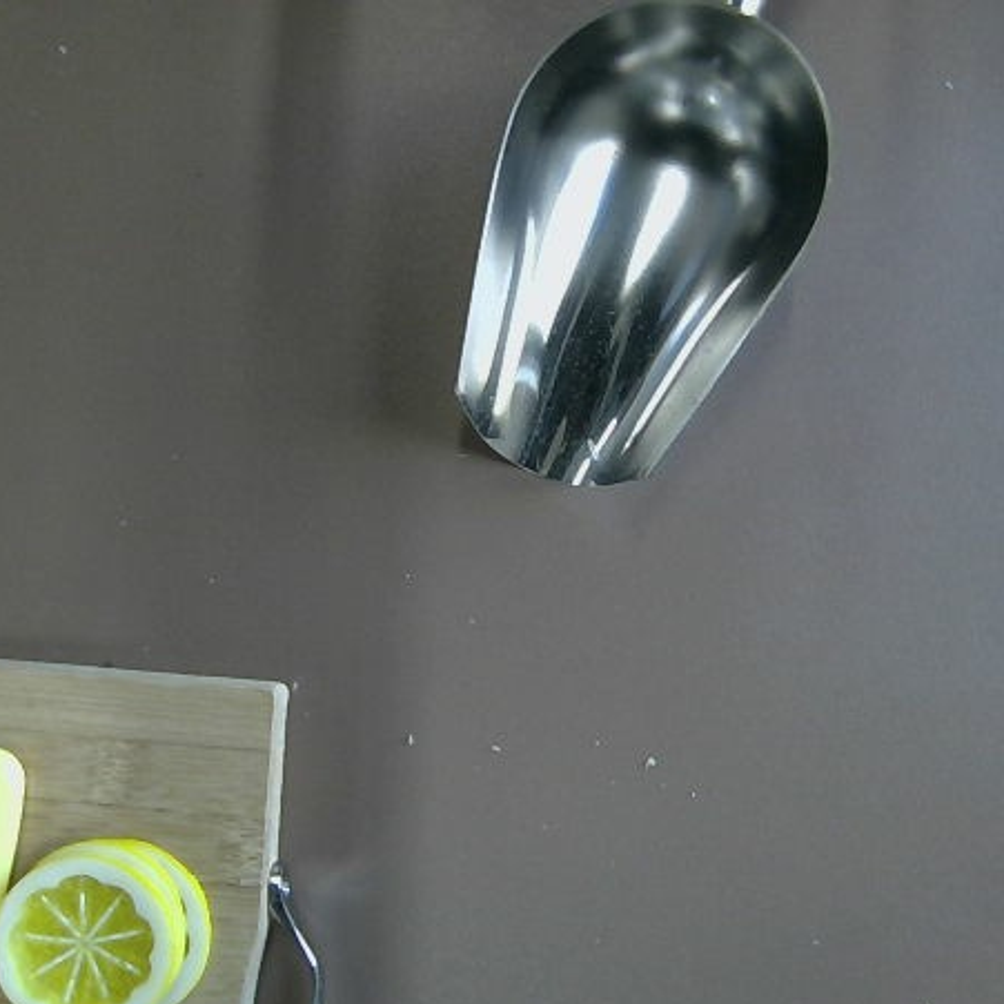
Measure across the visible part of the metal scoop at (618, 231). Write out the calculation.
Real span ≈ 9.2 cm
Edge pixels: (491, 200), (784, 273)
Apparent span = √((784 - 491)² + (273 - 200)²) = 302 px
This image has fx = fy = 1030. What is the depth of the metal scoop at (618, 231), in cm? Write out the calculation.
Depth = focal length · real span / apparent span = 1030 · 9.2 / 302 = 31.4 cm
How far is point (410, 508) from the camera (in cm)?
35.0
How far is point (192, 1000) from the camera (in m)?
0.335
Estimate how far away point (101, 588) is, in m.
0.354
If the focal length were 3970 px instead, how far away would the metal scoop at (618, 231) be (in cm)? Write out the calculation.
Depth = focal length · real span / apparent span = 3970 · 9.2 / 302 = 120.9 cm
